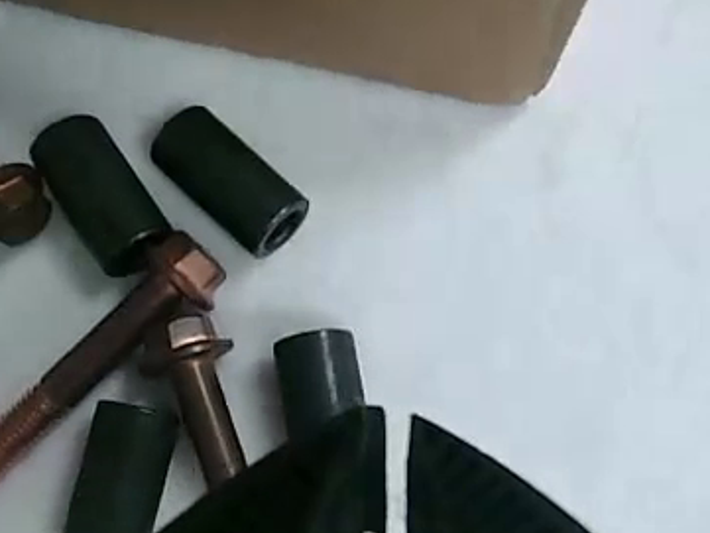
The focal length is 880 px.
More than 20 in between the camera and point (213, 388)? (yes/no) no
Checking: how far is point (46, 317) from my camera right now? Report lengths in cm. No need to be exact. about 21 cm
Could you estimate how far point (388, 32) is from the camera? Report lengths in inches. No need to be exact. about 7 in
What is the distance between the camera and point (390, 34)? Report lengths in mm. about 190 mm
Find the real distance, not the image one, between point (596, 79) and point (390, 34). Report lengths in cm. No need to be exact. about 6 cm
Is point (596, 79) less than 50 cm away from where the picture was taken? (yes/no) yes
